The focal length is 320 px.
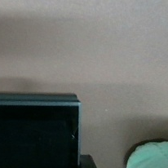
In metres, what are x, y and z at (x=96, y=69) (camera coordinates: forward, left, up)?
(0.202, -0.007, 0.009)

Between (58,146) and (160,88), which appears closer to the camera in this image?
(58,146)

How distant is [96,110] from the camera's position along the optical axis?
0.21 meters

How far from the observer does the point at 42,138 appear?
0.14 meters

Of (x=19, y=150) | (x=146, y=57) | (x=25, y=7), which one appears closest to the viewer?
(x=19, y=150)

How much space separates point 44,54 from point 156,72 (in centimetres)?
7.0

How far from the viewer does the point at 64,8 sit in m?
0.19

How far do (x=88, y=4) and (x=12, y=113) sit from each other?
9.1cm

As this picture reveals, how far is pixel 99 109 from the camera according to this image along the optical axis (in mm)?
209

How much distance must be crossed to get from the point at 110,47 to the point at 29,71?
52 millimetres

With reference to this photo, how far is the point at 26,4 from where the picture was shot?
0.18 metres

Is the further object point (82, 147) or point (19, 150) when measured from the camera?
point (82, 147)

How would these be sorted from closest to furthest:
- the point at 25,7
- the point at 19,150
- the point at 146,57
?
the point at 19,150, the point at 25,7, the point at 146,57

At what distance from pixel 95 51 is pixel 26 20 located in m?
0.05

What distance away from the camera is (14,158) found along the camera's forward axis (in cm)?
13.4

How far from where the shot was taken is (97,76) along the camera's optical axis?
20.3 cm

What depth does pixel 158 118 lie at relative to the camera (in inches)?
8.54

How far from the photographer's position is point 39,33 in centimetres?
19.0

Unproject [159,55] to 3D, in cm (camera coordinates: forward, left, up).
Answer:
(20.6, -4.5, 1.8)

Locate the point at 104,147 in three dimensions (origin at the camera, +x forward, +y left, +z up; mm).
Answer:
(217, -12, -41)

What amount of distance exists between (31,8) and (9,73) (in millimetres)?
42

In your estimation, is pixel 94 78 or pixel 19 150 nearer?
pixel 19 150
